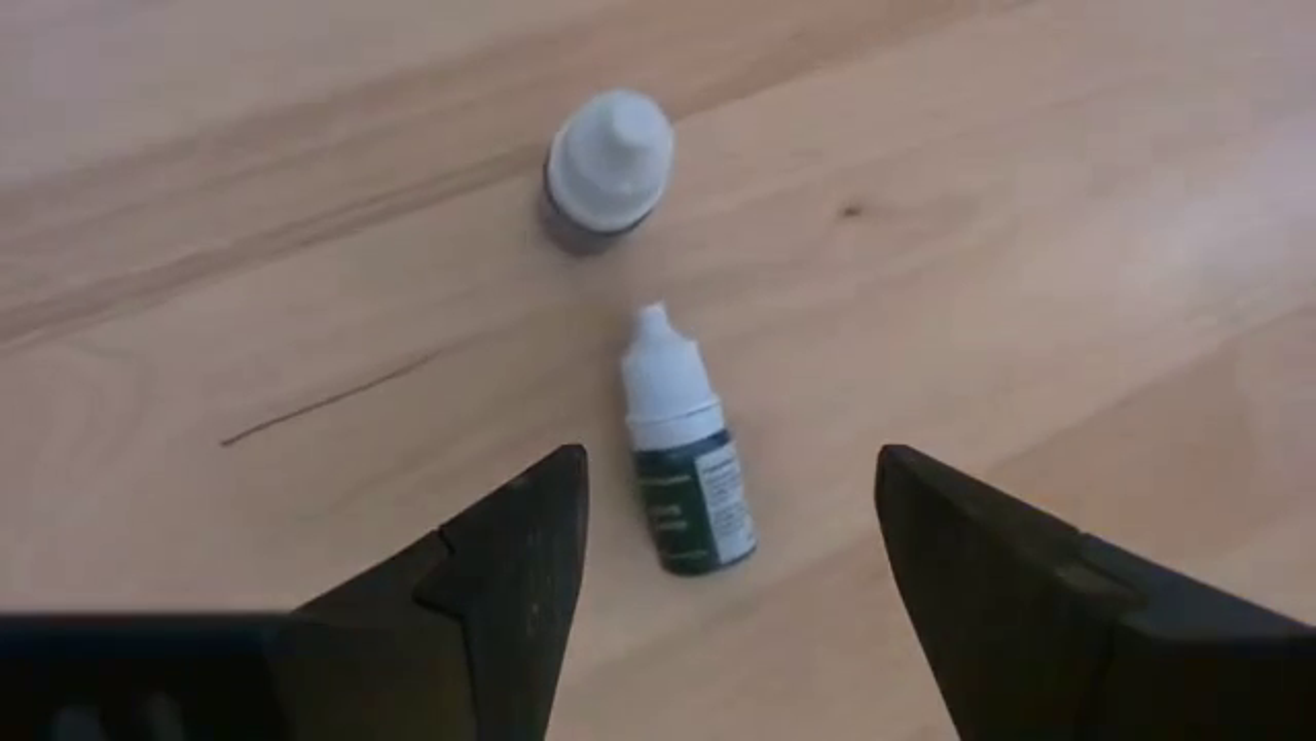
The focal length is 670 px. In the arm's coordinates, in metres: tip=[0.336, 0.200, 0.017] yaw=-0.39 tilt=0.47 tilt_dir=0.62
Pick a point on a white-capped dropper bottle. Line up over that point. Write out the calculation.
White-capped dropper bottle: pixel (687, 464)
Going straight down, the gripper lands at: (710, 478)
Error right in the picture ≈ -0.004 m
Error up in the picture ≈ 0.003 m
Picture right, in the arm's axes = (cos(yaw), sin(yaw)) = (cos(-0.39), sin(-0.39)) = (0.925, -0.380)
Picture up, in the arm's axes = (-sin(yaw), cos(yaw)) = (0.380, 0.925)
Move = error right * picture right + error up * picture up = -0.004 * (0.925, -0.380) + 0.003 * (0.380, 0.925) = (-0.003, 0.004) m
New position = tip + move = (0.336, 0.200) + (-0.003, 0.004) = (0.333, 0.204) m
Length of the move = sqrt((-0.003)^2 + 0.004^2) = 0.005 m
Already lined up (within 0.02 m)? 0.005 < 0.02, so yes
